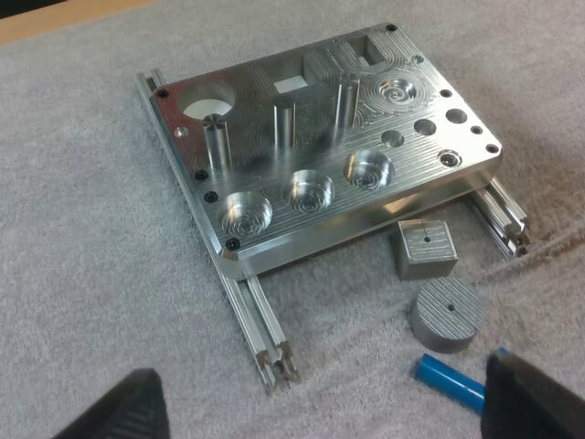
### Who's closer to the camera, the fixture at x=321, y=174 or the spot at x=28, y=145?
The fixture at x=321, y=174.

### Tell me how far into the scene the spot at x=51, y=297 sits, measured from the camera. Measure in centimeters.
About 41.3 centimeters.

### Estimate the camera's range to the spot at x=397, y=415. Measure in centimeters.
About 37.6 centimeters.

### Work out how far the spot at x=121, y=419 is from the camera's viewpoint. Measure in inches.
About 3.2 inches.

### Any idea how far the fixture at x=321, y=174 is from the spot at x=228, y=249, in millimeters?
About 91 millimeters.

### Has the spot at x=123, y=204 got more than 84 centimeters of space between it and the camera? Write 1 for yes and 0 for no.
0

